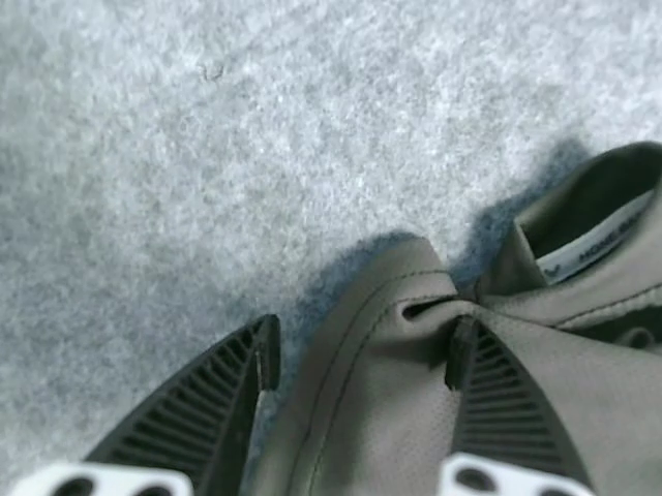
farther from camera: point (x=453, y=61) or point (x=178, y=409)?
A) point (x=178, y=409) B) point (x=453, y=61)

B

How much distance separates the camera from point (x=37, y=283)?
A) 0.129 metres B) 0.064 metres

A

How far into the scene is point (x=282, y=152), counting from the camera?
A) 0.277 metres B) 0.126 metres C) 0.608 metres

B

Find the distance between point (x=178, y=409) and point (x=173, y=185).
A) 0.013 metres B) 0.061 metres C) 0.131 metres D) 0.028 metres

B

Point (x=342, y=228) — depth?
A) 0.013 metres B) 0.131 metres C) 0.029 metres D) 0.061 metres

B

How far off is point (x=173, y=185) from whoever took this picture?
A) 0.126 metres B) 0.028 metres C) 0.268 metres D) 0.059 metres

A

Give the 3D distance separating point (x=282, y=152) and point (x=37, y=283).
A) 0.116 metres B) 0.076 metres

B

How far apart are point (x=453, y=61) and point (x=554, y=290) in real space, point to point?
A) 0.138 metres B) 0.031 metres C) 0.065 metres

C

